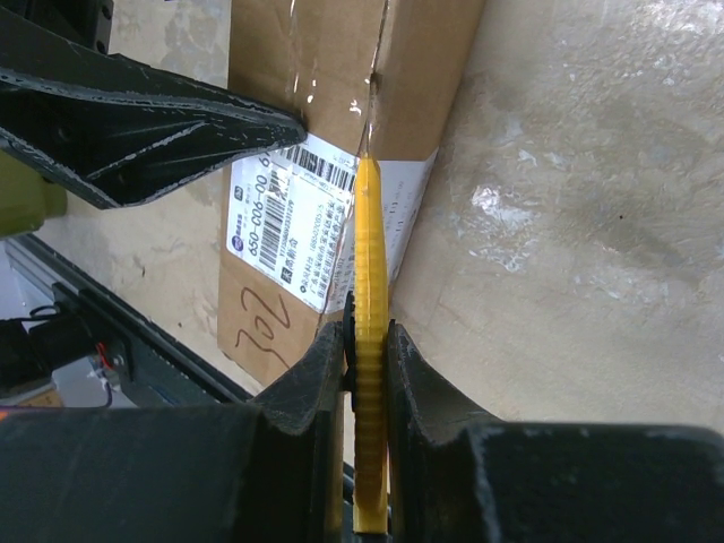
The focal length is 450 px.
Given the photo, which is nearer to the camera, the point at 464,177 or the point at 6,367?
the point at 464,177

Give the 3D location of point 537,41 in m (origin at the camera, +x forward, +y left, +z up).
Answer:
(0.177, -0.067, 0.095)

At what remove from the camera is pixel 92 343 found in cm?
58.0

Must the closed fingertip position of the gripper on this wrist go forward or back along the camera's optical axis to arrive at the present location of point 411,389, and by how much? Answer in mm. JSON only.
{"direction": "back", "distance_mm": 61}

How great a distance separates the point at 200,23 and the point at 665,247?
0.297 metres

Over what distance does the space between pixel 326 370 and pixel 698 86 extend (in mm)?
160

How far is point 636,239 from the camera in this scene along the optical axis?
0.590 ft

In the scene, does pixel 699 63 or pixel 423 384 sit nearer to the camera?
pixel 423 384

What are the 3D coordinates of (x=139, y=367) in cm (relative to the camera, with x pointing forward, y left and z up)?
(54.7, 28.6, -11.0)

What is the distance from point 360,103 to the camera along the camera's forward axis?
0.156 meters

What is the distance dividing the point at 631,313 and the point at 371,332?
13.0cm

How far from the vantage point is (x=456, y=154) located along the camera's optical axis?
8.42 inches

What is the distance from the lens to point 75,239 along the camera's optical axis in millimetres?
551

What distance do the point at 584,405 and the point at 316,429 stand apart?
195 mm

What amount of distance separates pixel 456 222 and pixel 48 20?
0.600 ft

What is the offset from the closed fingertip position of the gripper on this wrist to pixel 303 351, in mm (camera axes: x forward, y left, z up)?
(71, 32, -18)

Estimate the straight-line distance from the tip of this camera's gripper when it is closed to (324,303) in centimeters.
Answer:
5.5

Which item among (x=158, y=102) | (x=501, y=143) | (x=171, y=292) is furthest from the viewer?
(x=171, y=292)

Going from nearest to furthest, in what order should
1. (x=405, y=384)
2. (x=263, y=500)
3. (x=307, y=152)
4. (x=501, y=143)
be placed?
(x=263, y=500)
(x=405, y=384)
(x=307, y=152)
(x=501, y=143)

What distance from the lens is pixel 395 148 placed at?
17.2cm

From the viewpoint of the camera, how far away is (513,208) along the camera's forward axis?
0.206 m

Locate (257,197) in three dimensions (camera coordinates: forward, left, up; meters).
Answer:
(0.202, 0.052, 0.037)

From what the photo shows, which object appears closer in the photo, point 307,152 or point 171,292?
point 307,152

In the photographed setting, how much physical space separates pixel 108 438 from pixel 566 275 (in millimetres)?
201

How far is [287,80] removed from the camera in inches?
6.70

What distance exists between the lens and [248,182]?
202mm

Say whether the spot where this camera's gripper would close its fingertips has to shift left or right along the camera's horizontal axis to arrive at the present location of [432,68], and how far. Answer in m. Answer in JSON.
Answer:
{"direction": "right", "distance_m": 0.025}
